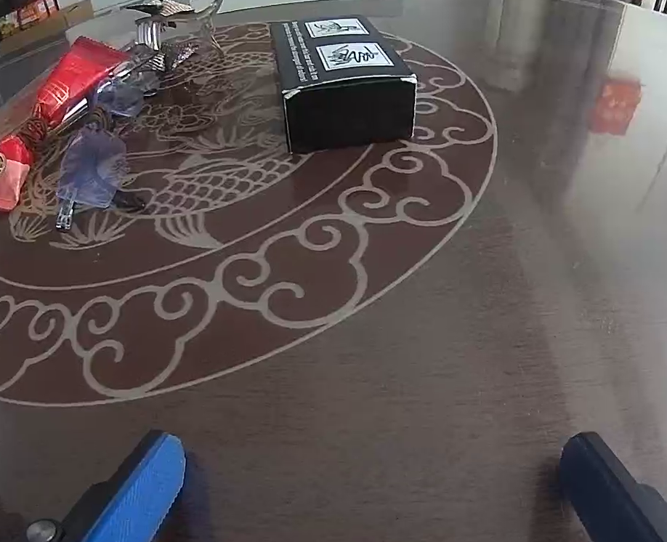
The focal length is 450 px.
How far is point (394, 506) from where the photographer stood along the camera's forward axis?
0.327 feet

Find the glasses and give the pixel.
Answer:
(94, 165)

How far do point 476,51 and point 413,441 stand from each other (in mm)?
268

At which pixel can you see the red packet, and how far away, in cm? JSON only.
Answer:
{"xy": [61, 114], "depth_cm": 21.1}

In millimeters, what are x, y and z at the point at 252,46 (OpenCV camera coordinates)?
(-61, -165, 296)

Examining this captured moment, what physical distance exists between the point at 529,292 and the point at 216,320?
10.3cm

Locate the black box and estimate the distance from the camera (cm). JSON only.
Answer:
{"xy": [344, 81], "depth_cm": 17.4}

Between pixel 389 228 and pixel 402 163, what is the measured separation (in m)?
0.041

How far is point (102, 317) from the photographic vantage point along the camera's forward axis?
0.475ft

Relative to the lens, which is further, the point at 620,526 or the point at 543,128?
the point at 543,128

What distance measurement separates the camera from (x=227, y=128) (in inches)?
8.56

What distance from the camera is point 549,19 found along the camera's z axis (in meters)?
0.340

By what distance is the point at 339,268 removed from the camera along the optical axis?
0.151 metres

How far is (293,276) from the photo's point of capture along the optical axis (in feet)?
0.493

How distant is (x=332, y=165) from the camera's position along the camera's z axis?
0.189 metres

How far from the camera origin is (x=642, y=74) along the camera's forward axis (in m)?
0.269

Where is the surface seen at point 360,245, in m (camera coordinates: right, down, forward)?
(0.010, -0.009, 0.157)

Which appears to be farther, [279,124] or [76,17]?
[76,17]

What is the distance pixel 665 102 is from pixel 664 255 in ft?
0.591

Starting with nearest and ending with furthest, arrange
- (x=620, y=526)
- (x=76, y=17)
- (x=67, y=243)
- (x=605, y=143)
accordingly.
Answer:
(x=620, y=526)
(x=67, y=243)
(x=605, y=143)
(x=76, y=17)
